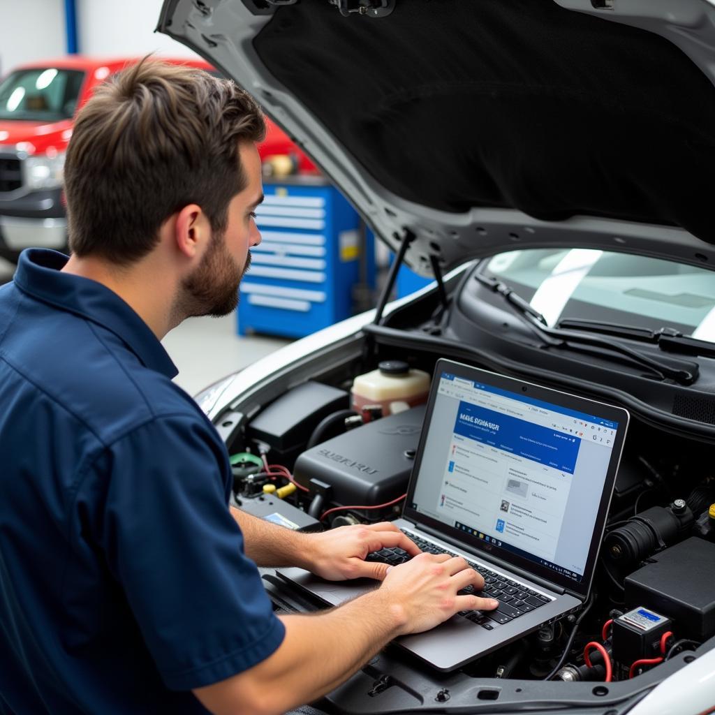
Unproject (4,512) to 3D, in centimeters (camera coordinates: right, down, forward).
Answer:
(-43, 19, 107)

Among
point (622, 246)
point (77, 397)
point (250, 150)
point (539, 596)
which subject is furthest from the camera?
point (622, 246)

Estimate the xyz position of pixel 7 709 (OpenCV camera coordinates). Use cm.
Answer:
(-50, 50, 125)

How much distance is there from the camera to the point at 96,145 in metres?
1.12

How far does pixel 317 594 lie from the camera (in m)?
1.52

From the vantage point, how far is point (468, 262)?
2.45 m

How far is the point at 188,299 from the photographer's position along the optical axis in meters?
1.22

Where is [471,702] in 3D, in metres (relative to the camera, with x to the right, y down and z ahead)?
(0.16, 0.49, 1.25)

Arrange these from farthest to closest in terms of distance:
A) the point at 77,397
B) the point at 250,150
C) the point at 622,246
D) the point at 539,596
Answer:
the point at 622,246, the point at 539,596, the point at 250,150, the point at 77,397

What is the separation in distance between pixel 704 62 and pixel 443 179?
0.86m

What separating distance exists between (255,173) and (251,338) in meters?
4.76

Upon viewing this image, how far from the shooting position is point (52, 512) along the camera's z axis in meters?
1.02

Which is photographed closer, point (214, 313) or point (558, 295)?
point (214, 313)

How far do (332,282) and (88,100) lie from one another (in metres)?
4.32

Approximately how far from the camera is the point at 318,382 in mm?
2406

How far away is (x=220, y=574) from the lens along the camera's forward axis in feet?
3.29

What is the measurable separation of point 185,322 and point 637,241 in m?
4.98

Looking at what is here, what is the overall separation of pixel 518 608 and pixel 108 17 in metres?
10.4

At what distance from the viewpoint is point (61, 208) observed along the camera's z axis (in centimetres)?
596

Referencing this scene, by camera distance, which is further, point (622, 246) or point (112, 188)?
point (622, 246)

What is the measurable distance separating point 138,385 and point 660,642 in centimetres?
85

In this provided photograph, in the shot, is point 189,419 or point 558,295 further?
point 558,295

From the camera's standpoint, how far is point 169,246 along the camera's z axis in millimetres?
1150
